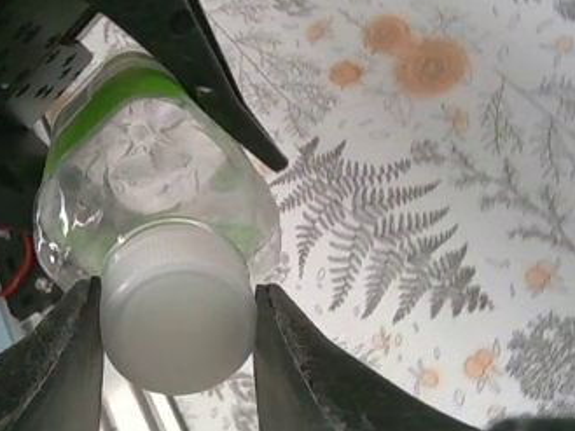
Tell me the distance from the viewpoint to point (402, 126). [cm] 45.4 cm.
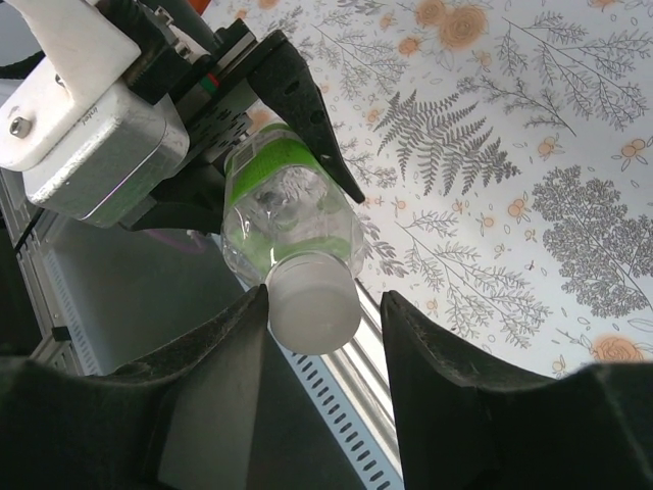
Tell me the distance from the viewpoint to point (633, 301). [cm] 31.3 cm.
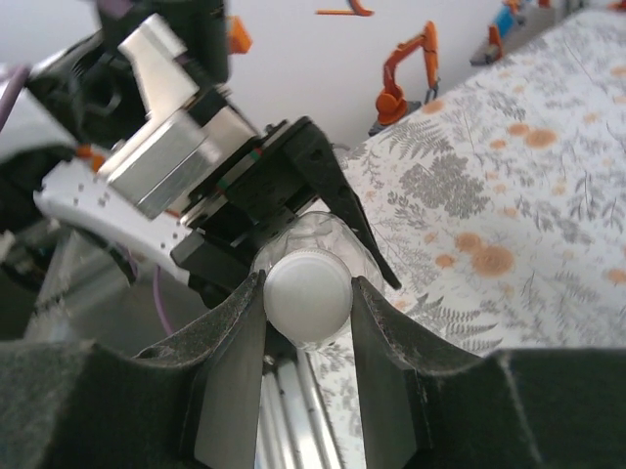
Tell me the distance from the viewpoint to point (536, 220). [cm] 46.9 cm.
